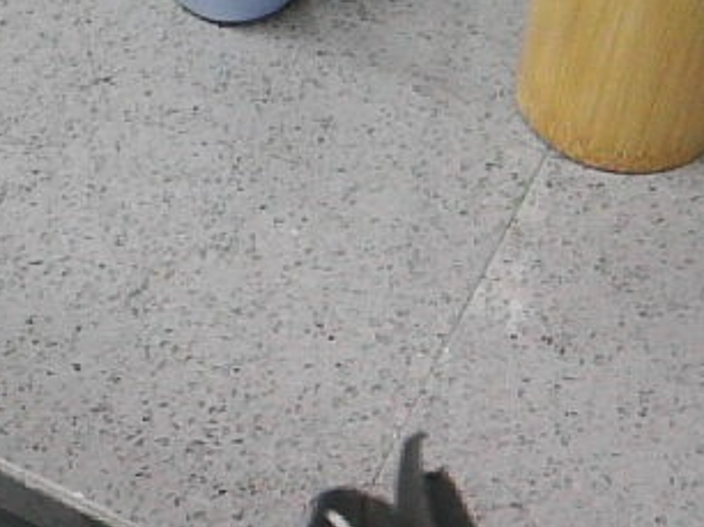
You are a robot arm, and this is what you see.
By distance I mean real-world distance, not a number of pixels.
Measure how far the point at (288,228) and the point at (424,79) are from each other. Answer: My estimate is 8.9 centimetres.
Let me know the depth of the point at (424,79). Answer: That's 43.9 centimetres.
Distance between the point at (104,353) and the point at (5,327) please Answer: My estimate is 3.4 centimetres.
Measure the point at (578,318) to the point at (392,387), straight line. Answer: It's about 6.8 centimetres.
Looking at this photo, what's the depth of the point at (578,318)? Answer: Approximately 37.5 centimetres.
